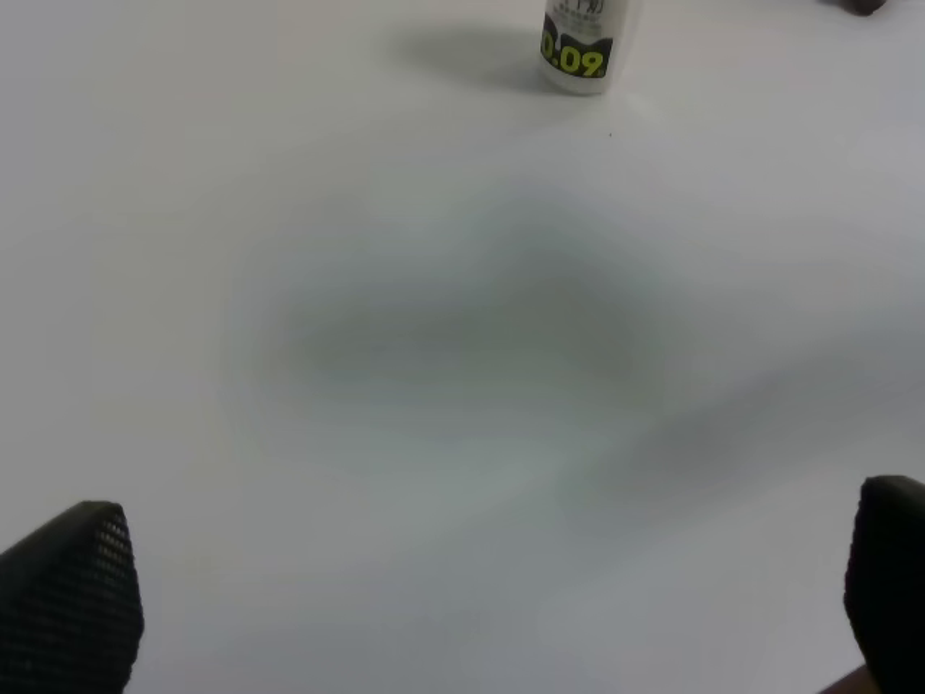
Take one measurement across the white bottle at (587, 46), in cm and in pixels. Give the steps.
Actual size ≈ 5.2 cm
Opposite edges: (541, 46), (629, 46)
Size in pixels = 629 - 541 = 88 px
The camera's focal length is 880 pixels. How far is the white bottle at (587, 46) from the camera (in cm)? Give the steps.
Depth = focal length × actual size / size in pixels = 880 × 5.2 / 88 = 52.0 cm
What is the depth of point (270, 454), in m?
0.391
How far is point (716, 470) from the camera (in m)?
0.401
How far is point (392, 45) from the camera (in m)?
0.555
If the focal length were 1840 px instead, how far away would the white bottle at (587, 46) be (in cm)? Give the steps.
Depth = focal length × actual size / size in pixels = 1840 × 5.2 / 88 = 108.7 cm
